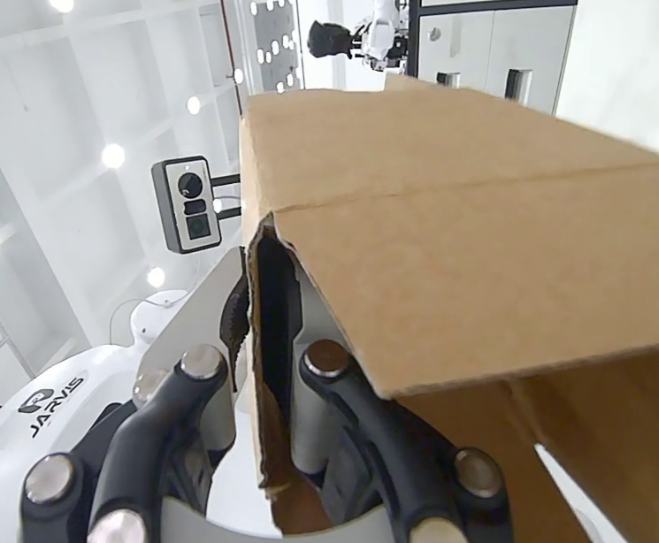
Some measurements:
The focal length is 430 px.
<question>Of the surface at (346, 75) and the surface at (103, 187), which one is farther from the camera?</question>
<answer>The surface at (346, 75).</answer>
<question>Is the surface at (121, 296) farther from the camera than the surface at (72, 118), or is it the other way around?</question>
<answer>The surface at (121, 296).</answer>
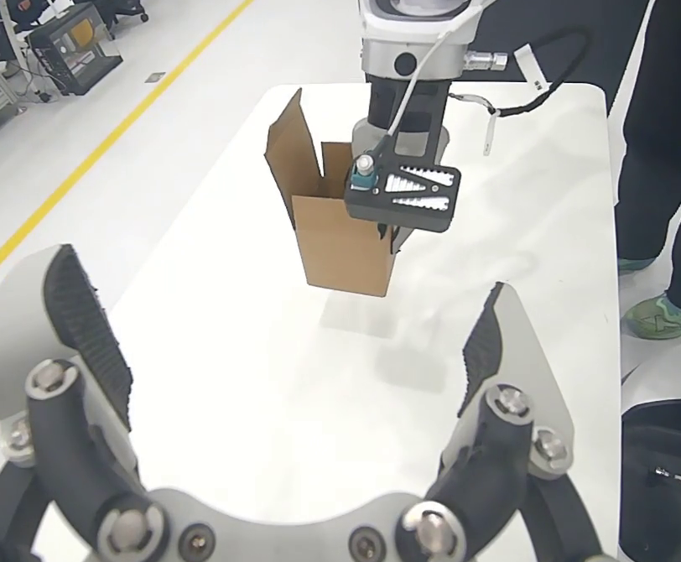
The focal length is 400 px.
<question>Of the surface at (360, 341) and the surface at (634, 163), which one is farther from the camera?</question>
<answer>The surface at (634, 163).</answer>
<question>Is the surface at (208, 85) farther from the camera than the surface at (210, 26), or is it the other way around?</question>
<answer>The surface at (210, 26).</answer>
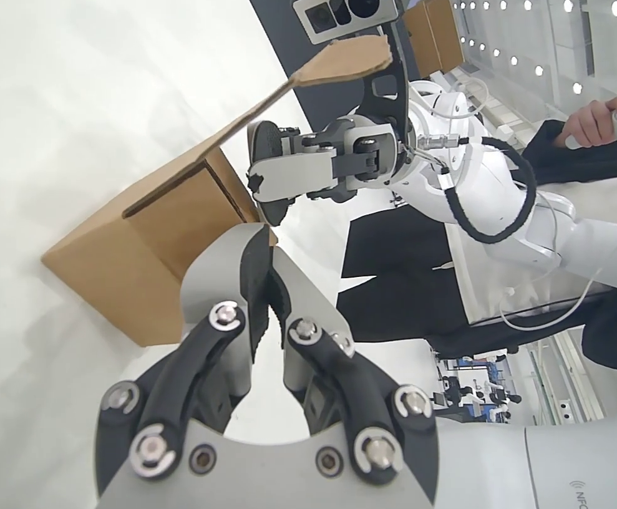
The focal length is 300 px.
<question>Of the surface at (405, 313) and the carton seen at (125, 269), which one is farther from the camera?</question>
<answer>The surface at (405, 313).</answer>
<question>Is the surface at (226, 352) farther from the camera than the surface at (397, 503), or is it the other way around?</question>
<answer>The surface at (226, 352).</answer>
